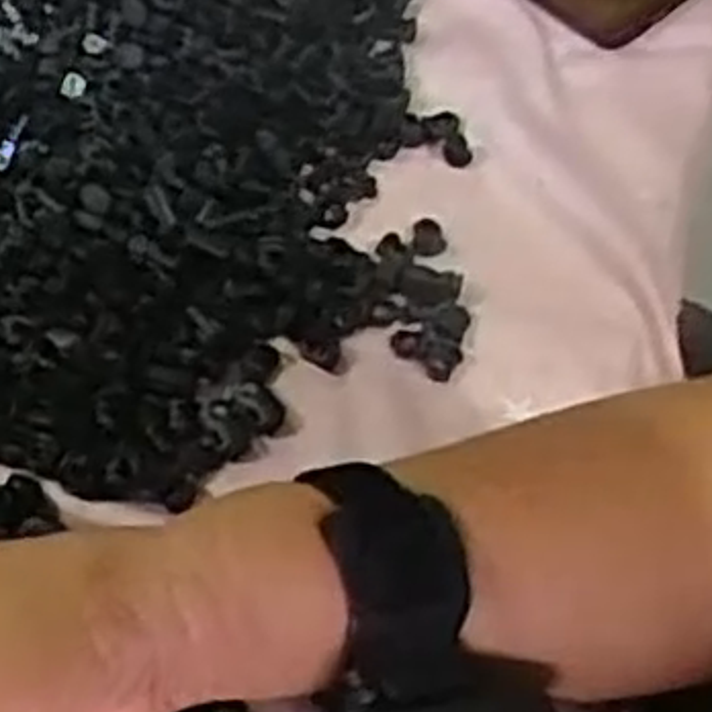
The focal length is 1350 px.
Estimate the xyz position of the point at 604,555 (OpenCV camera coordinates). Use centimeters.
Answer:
(6.9, 5.6, 39.1)

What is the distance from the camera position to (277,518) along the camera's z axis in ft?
1.204

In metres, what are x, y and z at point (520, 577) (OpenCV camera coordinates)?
(0.045, 0.062, 0.386)

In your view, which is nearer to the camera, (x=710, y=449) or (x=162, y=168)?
(x=710, y=449)

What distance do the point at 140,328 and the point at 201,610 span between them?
0.155 metres

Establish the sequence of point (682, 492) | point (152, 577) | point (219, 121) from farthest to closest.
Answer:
point (219, 121) > point (682, 492) > point (152, 577)

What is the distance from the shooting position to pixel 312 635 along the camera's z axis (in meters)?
0.363

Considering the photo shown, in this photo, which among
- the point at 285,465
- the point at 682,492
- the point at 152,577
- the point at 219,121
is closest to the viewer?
the point at 152,577

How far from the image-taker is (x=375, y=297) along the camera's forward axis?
0.492m

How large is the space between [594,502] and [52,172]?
24.0cm

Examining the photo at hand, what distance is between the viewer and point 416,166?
53.0 cm

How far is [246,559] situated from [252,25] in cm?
25.3

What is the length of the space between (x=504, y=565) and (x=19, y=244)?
8.56 inches

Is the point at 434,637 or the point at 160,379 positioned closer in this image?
the point at 434,637

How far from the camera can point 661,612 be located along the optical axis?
1.297 feet

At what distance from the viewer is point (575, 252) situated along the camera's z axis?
50.8 cm

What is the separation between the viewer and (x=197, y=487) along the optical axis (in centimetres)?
45.5

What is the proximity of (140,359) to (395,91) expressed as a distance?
157 millimetres

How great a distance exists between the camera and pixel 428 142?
0.534 meters

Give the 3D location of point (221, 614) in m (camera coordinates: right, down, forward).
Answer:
(-0.035, 0.067, 0.352)

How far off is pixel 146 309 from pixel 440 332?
10.6cm

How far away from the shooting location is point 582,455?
396 millimetres

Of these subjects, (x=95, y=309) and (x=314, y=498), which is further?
(x=95, y=309)
